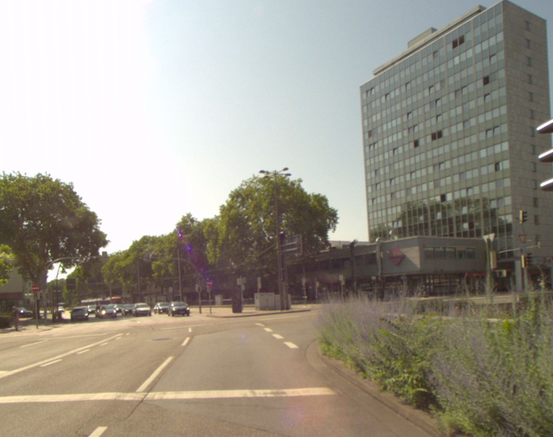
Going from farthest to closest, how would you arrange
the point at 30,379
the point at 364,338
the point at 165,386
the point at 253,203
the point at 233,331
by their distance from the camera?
the point at 253,203 > the point at 233,331 > the point at 30,379 > the point at 165,386 > the point at 364,338

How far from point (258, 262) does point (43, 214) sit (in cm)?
3391

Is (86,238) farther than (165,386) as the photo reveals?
Yes

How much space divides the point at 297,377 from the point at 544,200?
7887 centimetres

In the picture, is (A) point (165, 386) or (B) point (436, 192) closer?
(A) point (165, 386)

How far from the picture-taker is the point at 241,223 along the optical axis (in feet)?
234

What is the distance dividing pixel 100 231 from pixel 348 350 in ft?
183

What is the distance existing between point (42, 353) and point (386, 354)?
13.2 m

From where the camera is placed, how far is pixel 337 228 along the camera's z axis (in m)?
76.8

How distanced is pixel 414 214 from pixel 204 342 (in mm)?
74892

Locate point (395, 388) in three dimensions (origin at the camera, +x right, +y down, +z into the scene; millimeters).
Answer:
(1660, 2414, 5984)

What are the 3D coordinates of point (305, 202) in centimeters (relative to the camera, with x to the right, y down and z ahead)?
(410, -213, 6946)

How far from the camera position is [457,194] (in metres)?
78.7

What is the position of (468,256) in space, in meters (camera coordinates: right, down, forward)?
(29.10, 6.33, 70.41)

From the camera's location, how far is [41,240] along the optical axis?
4971 centimetres

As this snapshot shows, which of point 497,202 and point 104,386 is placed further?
point 497,202

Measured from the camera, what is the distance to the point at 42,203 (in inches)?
1956

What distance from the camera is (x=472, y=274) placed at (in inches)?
2773

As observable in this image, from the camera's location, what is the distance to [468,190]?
77.1 m

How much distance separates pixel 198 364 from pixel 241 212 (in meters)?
63.9

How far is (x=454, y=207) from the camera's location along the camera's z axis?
78.4m

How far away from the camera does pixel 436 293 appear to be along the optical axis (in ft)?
213

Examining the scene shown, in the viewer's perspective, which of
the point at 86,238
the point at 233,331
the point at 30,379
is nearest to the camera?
the point at 30,379
